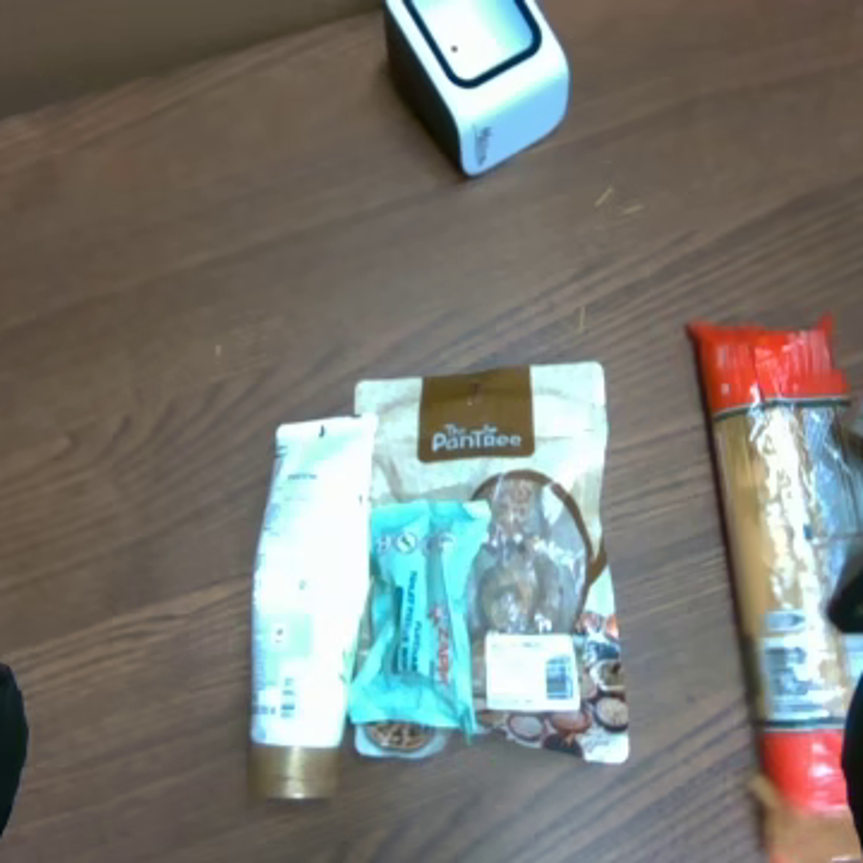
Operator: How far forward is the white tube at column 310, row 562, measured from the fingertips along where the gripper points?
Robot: 29.7 centimeters.
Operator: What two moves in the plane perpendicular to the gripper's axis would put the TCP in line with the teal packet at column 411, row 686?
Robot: 0.6 centimeters left, 23.6 centimeters down.
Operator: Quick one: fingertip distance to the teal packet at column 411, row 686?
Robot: 34.2 centimeters.
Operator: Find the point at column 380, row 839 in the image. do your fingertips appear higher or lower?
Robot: Higher.
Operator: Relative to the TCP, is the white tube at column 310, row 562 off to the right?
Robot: No.
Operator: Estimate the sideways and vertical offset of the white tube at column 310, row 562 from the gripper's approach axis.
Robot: 6.4 centimeters left, 19.1 centimeters down.
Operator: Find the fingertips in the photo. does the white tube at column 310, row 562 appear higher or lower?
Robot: Higher.
